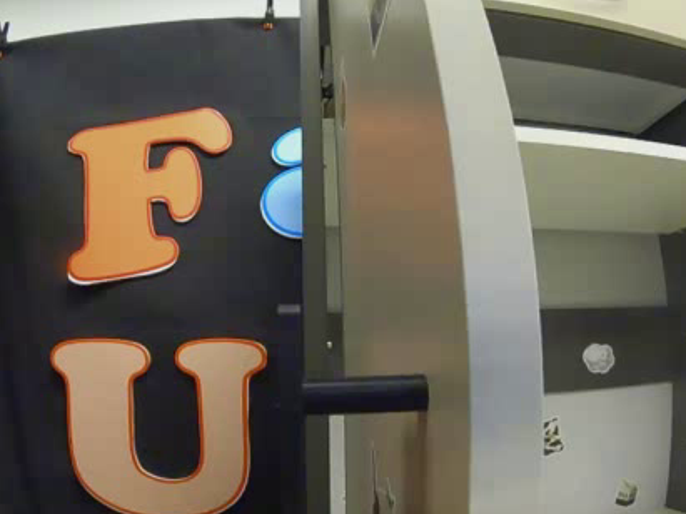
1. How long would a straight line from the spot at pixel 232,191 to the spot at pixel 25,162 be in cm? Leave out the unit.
35.6
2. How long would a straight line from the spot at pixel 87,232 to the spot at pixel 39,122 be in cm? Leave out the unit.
25.5
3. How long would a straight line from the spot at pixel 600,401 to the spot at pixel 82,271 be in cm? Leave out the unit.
75.3
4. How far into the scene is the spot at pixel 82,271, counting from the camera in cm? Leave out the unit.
73.0
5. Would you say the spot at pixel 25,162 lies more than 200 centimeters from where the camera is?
No
